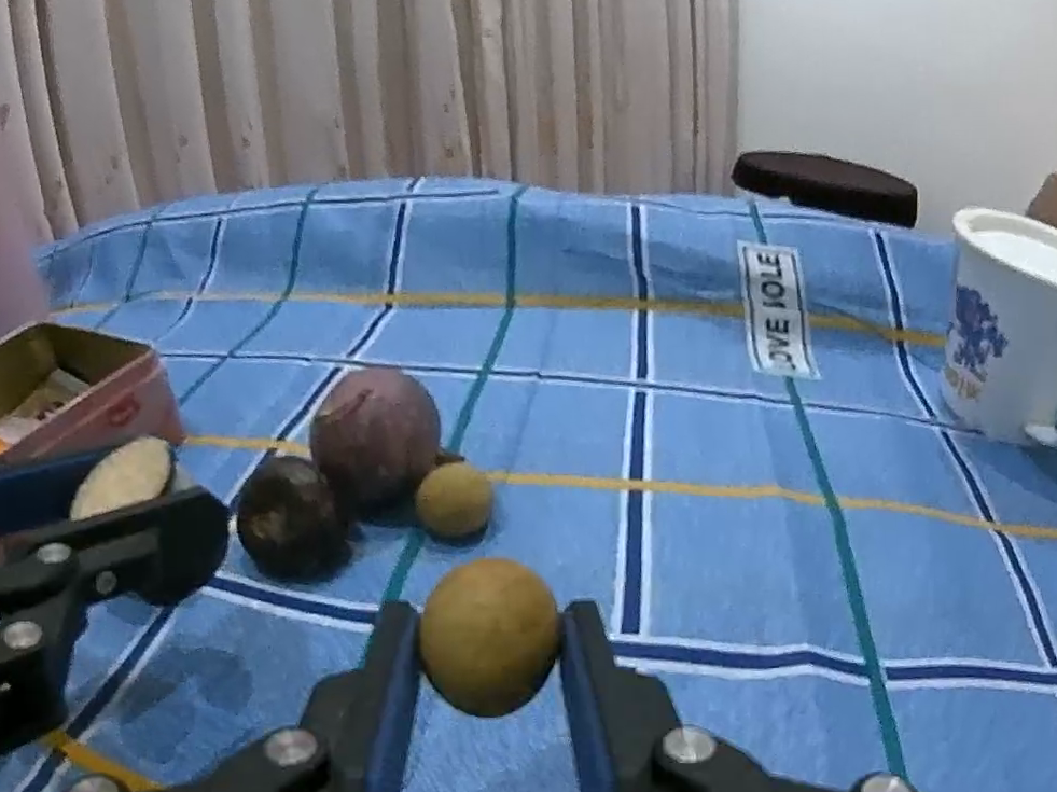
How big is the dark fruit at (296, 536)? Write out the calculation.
True size ≈ 4.5 cm
Edges: (260, 463), (319, 581)
Apparent size = sqrt((319 - 260)^2 + (581 - 463)^2) = 132 px
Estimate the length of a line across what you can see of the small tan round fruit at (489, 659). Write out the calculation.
True size ≈ 2.8 cm
Edges: (486, 557), (492, 716)
Apparent size = sqrt((492 - 486)^2 + (716 - 557)^2) = 159 px
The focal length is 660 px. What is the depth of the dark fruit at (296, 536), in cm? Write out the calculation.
Depth = focal length * true size / apparent size = 660 * 4.5 / 132 = 22.5 cm
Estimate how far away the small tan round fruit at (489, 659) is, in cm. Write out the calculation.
Depth = focal length * true size / apparent size = 660 * 2.8 / 159 = 11.6 cm
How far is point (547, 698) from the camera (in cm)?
17.0
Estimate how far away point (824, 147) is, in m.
2.045
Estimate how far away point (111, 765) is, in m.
0.151
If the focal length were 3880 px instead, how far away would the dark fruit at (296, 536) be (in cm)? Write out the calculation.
Depth = focal length * true size / apparent size = 3880 * 4.5 / 132 = 132.3 cm
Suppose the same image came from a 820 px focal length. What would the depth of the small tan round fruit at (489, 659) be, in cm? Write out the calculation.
Depth = focal length * true size / apparent size = 820 * 2.8 / 159 = 14.4 cm
